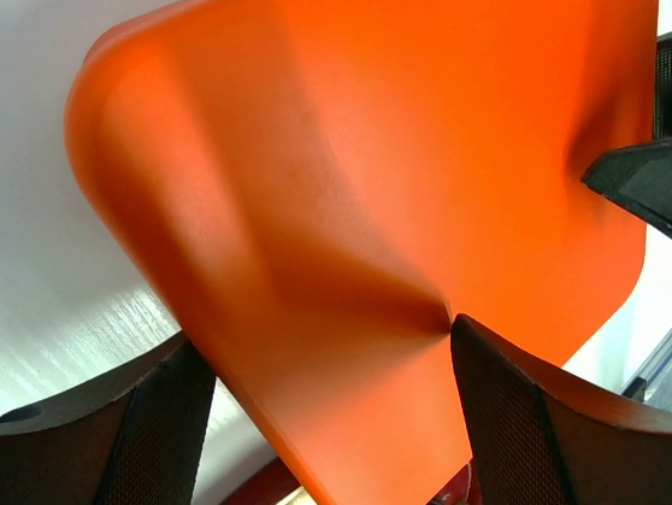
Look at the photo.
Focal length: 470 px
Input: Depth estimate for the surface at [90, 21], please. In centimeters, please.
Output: 12.6
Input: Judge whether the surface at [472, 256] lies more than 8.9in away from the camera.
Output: No.
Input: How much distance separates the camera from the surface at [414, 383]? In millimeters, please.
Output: 147
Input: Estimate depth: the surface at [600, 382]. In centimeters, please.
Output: 49.9
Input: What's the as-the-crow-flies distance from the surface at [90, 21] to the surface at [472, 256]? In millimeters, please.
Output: 124
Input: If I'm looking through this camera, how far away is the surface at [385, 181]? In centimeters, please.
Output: 11.8
